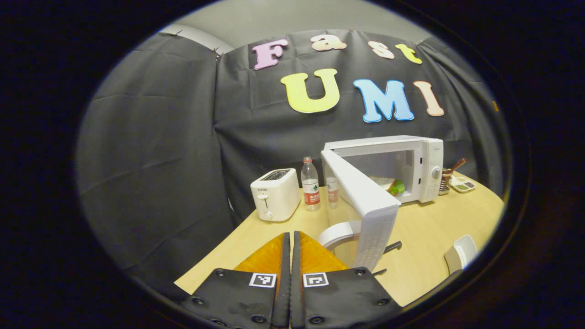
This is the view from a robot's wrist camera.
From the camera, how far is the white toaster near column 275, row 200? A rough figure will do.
~20 inches.
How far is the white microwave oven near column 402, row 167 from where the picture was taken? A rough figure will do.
~18 inches.
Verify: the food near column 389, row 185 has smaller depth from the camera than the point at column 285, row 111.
Yes.
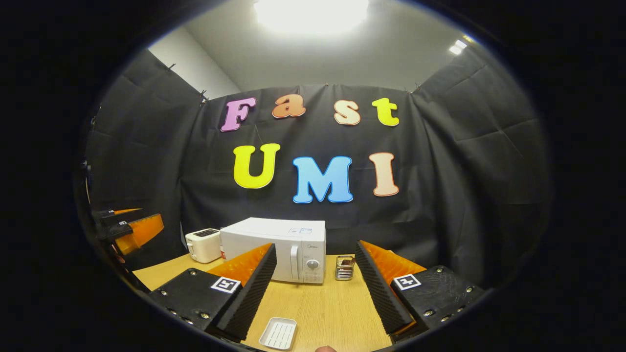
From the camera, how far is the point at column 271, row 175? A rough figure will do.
~36 inches.
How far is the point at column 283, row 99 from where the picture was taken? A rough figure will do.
~40 inches.
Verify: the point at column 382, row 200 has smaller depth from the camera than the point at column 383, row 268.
No.
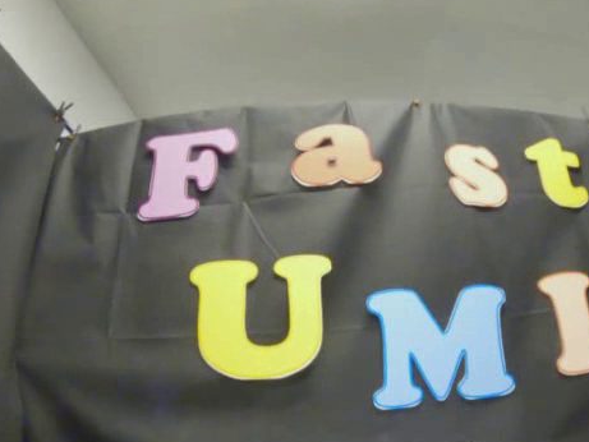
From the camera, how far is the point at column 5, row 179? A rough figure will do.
~40 inches.
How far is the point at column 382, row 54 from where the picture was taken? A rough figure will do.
~91 inches.
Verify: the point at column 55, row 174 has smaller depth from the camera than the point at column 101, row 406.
No.
